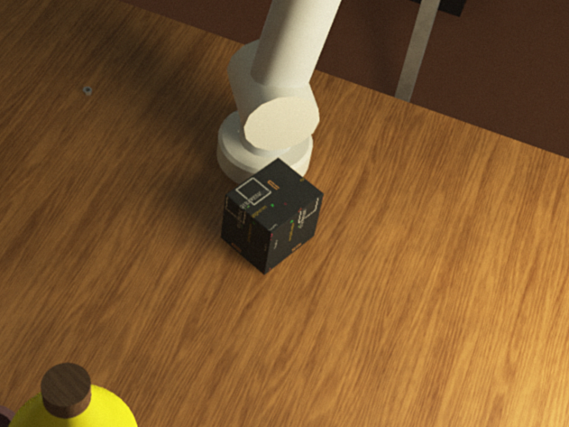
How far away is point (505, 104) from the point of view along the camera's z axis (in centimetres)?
250.6

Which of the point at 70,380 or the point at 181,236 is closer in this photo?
the point at 70,380

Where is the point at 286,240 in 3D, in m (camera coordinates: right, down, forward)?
(0.002, 0.028, 1.043)

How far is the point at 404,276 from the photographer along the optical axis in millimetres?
1079

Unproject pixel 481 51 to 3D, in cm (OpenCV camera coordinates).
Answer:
(51.2, -42.0, 261.9)

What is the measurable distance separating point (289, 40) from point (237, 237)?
8.41 inches

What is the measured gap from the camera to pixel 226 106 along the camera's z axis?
1206mm

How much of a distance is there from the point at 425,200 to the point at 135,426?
55.8 centimetres

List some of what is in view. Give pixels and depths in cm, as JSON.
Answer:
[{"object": "box", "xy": [270, 215], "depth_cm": 101.4}]

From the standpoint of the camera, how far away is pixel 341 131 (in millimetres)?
1202

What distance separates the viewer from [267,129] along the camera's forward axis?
105.7 cm

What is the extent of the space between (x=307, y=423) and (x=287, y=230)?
19.7cm

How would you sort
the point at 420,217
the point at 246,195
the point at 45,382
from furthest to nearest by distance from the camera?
the point at 420,217
the point at 246,195
the point at 45,382

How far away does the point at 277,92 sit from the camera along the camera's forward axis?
102.8cm

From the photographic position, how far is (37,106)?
1169 millimetres

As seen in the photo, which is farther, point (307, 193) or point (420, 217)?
point (420, 217)

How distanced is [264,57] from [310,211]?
6.50 inches

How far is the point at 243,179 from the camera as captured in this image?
3.665ft
